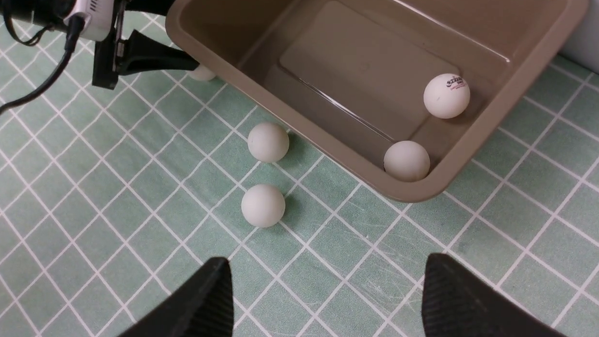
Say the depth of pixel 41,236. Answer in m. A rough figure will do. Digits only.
0.47
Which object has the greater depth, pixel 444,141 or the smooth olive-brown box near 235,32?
smooth olive-brown box near 235,32
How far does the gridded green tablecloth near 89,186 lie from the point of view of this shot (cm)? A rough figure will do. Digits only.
48
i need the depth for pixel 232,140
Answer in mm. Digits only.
460
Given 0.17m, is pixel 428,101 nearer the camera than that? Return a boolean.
false
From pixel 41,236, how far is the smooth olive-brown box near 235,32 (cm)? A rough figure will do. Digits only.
30
